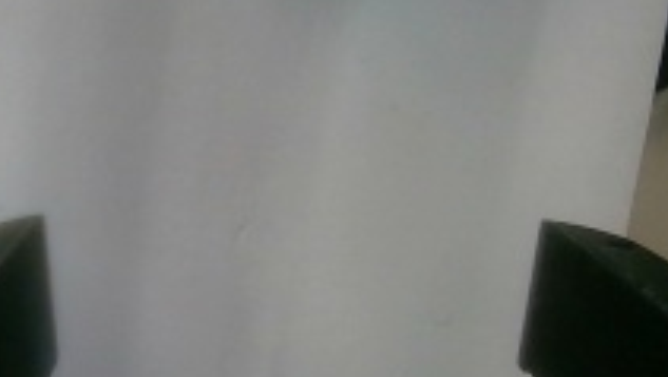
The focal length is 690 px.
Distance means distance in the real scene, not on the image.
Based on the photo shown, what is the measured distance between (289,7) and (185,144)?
2.40 inches

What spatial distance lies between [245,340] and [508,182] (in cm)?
11.3

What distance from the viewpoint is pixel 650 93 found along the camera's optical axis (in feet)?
0.867

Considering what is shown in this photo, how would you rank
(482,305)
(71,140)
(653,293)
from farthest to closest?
(482,305) → (71,140) → (653,293)

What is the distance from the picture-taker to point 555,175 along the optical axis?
0.264m

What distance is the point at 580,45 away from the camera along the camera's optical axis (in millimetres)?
260

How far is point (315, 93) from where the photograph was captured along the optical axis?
0.253 m

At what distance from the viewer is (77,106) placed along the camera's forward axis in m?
0.246

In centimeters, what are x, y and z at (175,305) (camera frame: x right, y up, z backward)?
(-6.1, -4.5, -25.7)

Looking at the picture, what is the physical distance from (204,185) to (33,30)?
3.33 inches

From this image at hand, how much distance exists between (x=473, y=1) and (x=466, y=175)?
0.199 feet

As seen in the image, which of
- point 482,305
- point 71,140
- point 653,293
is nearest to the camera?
point 653,293

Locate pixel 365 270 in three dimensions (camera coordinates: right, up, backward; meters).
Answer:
(0.011, -0.031, -0.262)

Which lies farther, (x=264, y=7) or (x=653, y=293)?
(x=264, y=7)

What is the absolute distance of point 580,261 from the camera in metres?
0.095

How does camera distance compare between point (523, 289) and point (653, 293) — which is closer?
point (653, 293)

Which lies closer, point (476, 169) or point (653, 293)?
point (653, 293)

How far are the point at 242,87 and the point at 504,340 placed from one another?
13.7 cm

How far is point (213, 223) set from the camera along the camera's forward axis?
0.255 metres

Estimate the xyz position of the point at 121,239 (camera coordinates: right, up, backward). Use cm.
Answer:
(-8.1, -1.9, -25.2)

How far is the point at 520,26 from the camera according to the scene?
257mm

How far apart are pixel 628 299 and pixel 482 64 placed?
180 mm

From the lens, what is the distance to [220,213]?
0.835 ft
